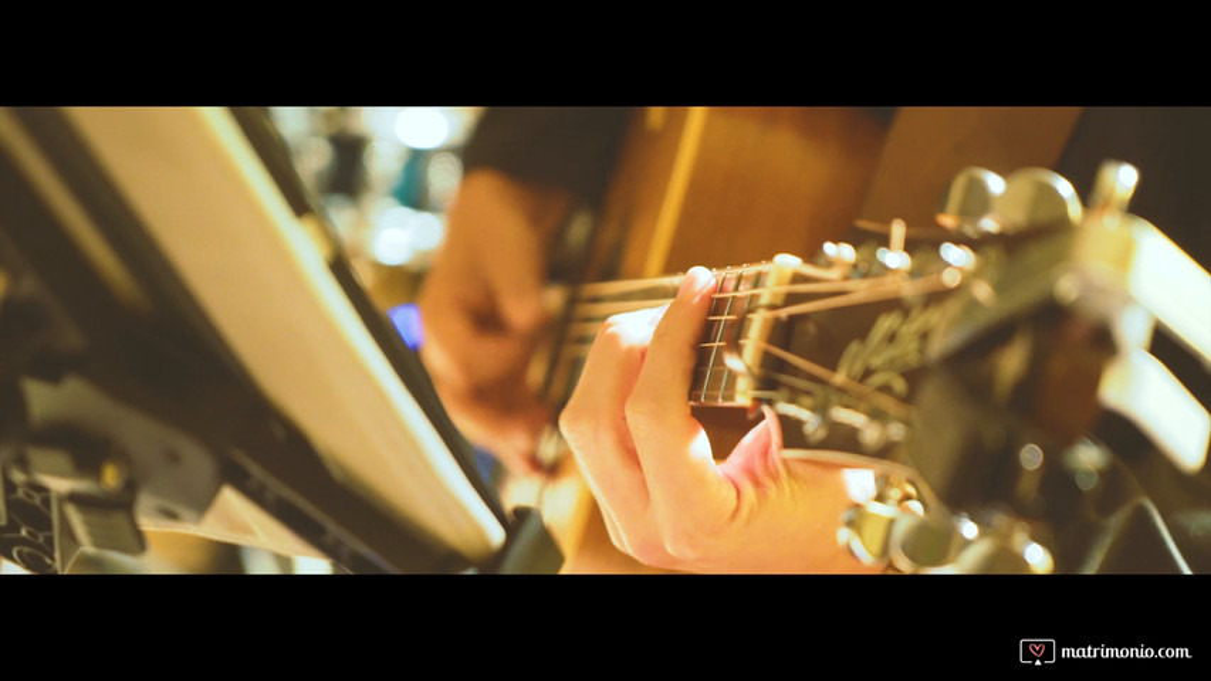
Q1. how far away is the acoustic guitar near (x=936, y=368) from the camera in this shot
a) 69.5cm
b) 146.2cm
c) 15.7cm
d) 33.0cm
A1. a

